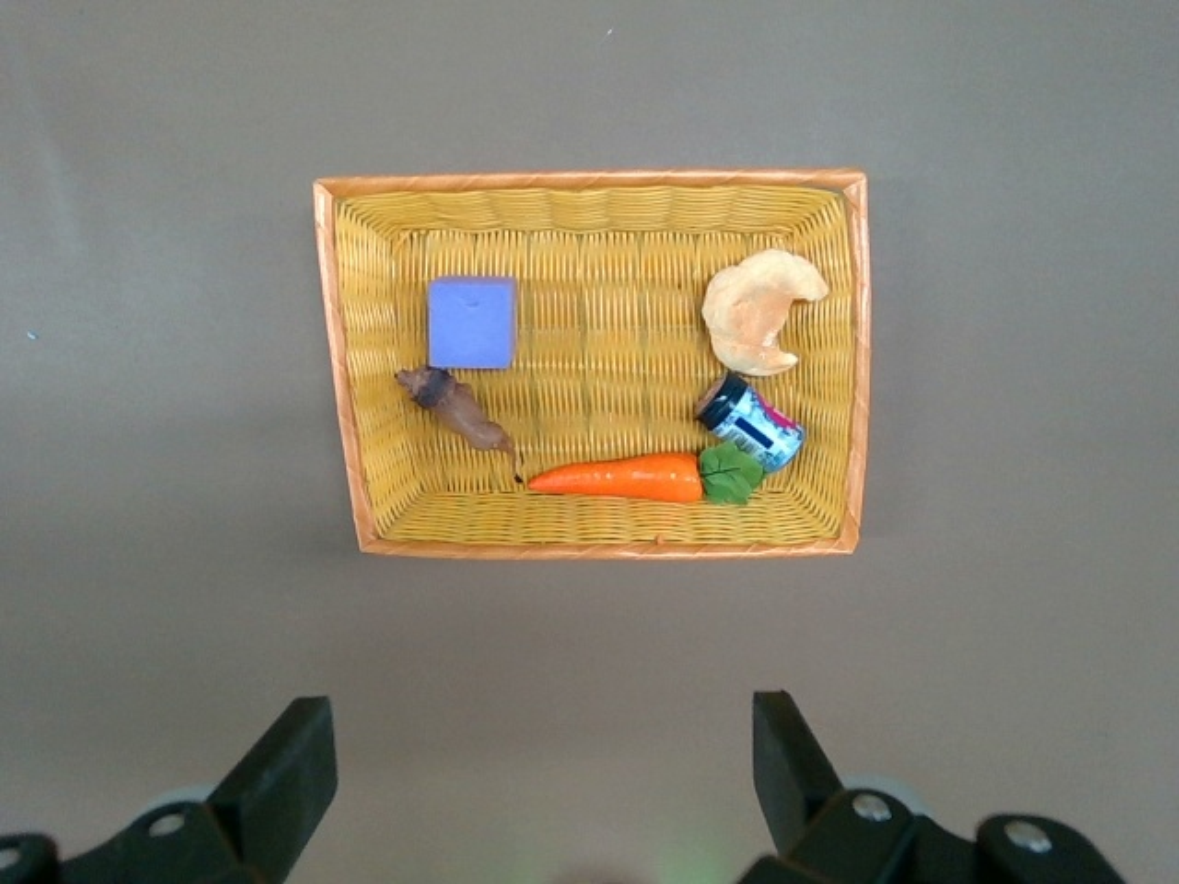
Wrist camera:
<question>Which object is larger in real-world size, the yellow woven tray seen at 612,256 or the purple cube seen at 472,308?</question>
<answer>the yellow woven tray</answer>
<question>In terms of the image's left and right, which way does the carrot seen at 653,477 go to reach the purple cube seen at 472,308?</question>
<answer>left</answer>
<question>Which direction in the image, down or up, should the carrot be moved toward the purple cube seen at 472,308?</question>
<answer>up</answer>
